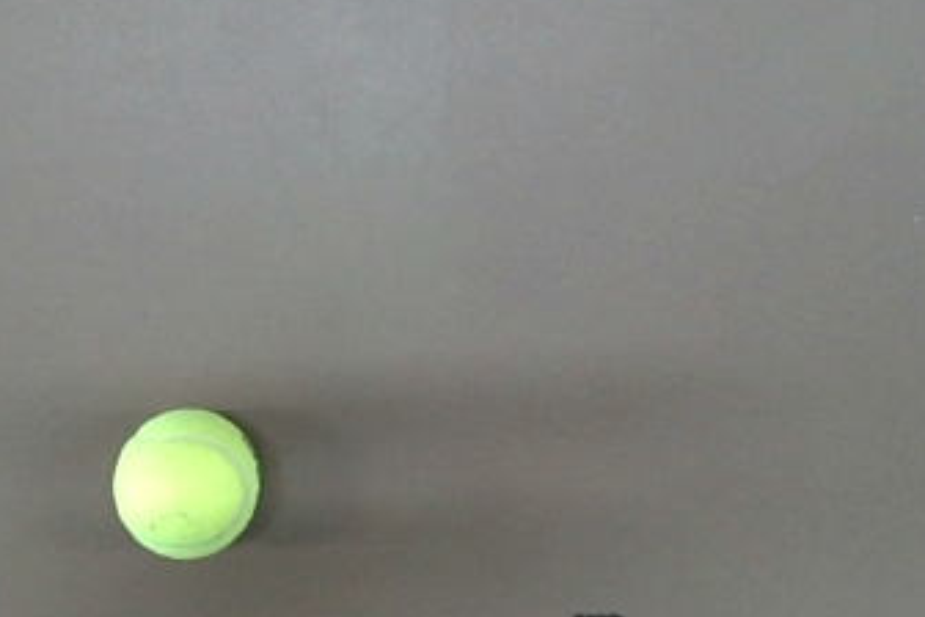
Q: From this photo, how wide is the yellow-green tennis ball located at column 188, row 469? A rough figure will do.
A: 6 cm
